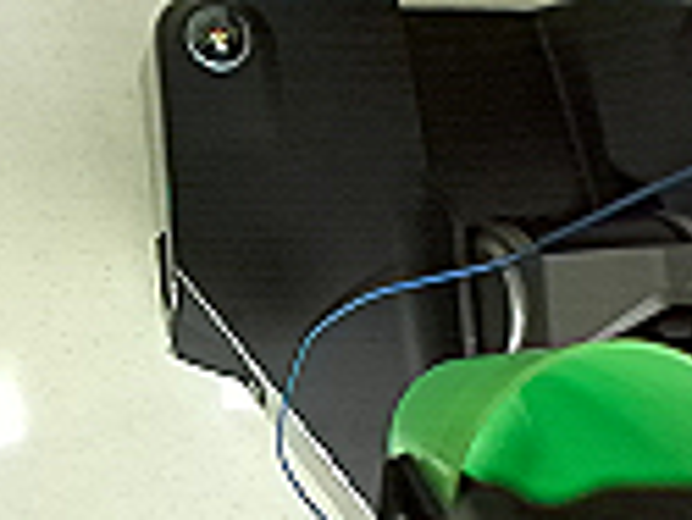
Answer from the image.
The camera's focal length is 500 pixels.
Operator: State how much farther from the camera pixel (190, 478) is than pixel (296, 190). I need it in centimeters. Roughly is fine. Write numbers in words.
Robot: twenty-seven centimetres
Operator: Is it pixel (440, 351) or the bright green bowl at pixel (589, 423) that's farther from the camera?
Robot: pixel (440, 351)
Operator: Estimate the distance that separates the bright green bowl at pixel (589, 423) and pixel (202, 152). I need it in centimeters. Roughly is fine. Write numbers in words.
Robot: thirty-four centimetres
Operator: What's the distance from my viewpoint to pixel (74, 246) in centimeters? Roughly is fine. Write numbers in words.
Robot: sixty-six centimetres
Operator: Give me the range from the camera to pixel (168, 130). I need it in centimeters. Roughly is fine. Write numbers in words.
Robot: forty-one centimetres
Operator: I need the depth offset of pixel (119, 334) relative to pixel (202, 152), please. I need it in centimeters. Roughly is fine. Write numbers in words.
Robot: twenty-six centimetres
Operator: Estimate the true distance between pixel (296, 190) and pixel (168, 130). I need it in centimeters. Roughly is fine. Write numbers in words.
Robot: twelve centimetres
